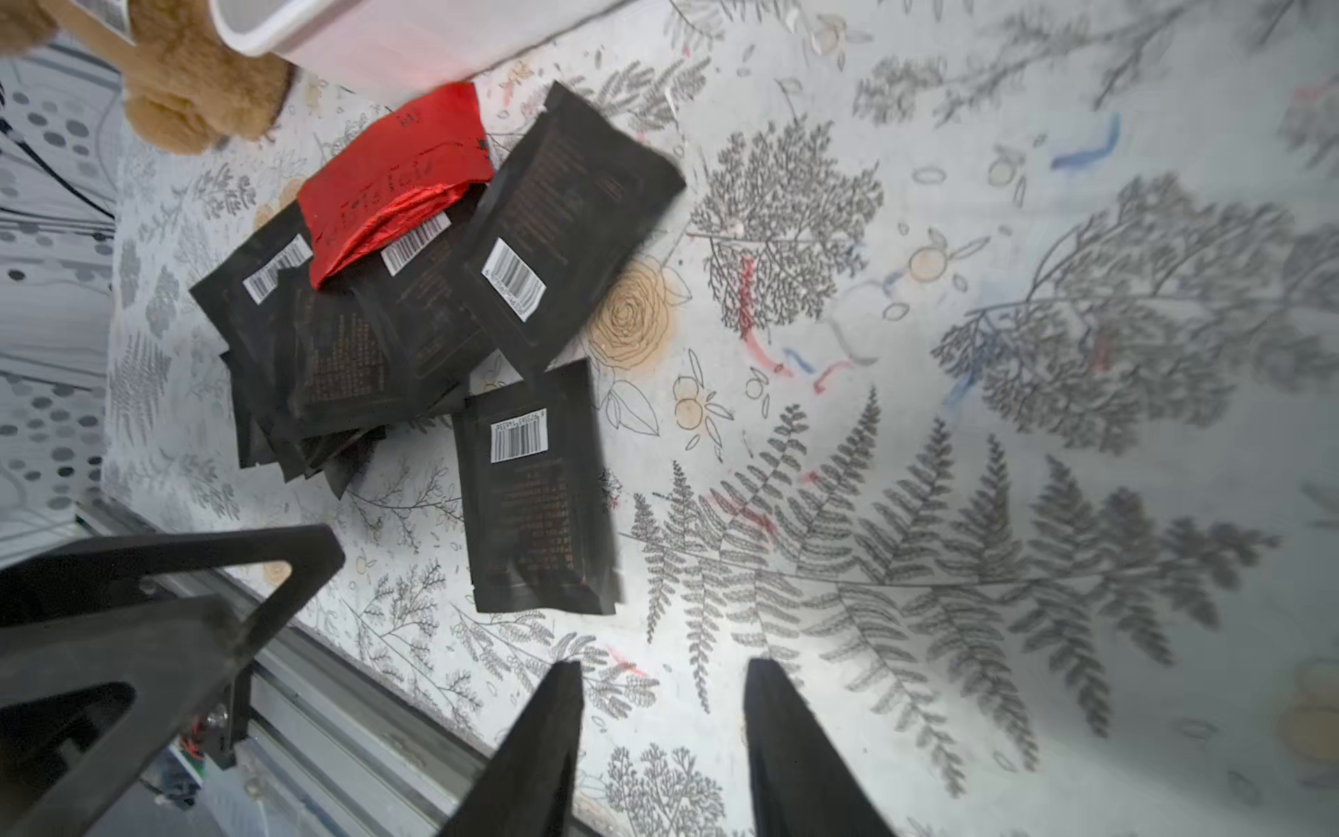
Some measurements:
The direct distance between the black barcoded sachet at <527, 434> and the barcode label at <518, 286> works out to 6cm.
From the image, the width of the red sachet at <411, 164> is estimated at 5cm.
